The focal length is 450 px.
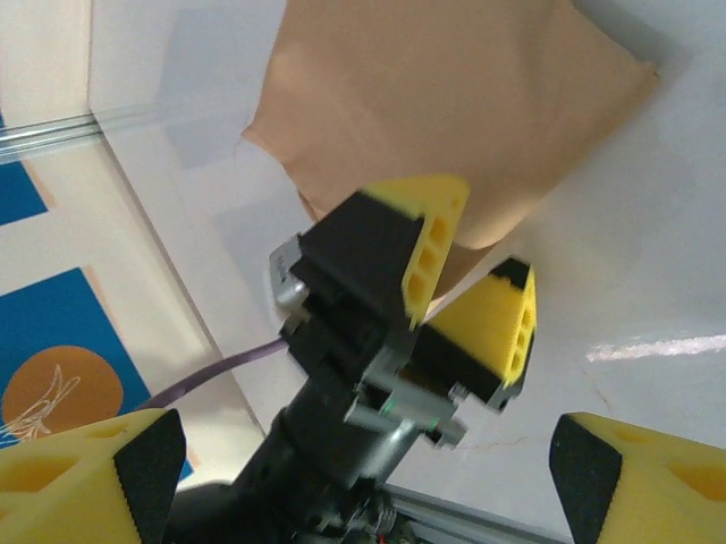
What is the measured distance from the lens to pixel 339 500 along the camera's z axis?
0.185 metres

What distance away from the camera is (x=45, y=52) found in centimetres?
61.8

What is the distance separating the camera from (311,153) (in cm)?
34.9

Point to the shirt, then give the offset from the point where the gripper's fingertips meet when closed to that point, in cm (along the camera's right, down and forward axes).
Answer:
(454, 101), offset (5.1, -12.9, 15.3)

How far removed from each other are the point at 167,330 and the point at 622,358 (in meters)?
0.771

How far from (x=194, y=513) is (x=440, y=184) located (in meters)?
0.149

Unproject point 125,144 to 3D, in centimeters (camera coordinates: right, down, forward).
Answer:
(-38.7, -21.0, 72.7)

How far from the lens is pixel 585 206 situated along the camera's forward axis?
8.62 inches

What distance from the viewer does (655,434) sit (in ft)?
0.254

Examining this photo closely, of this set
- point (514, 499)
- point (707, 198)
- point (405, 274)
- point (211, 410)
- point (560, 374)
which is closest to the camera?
point (405, 274)

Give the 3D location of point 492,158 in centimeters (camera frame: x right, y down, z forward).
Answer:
(7.2, -6.2, 24.3)

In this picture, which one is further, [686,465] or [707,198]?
[707,198]

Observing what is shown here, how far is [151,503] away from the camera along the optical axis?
0.082 metres

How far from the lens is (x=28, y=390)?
2.283 ft

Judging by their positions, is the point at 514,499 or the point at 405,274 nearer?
the point at 405,274

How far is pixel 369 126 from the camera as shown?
0.300 meters

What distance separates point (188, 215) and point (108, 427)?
0.609 meters

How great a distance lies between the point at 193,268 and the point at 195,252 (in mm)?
53
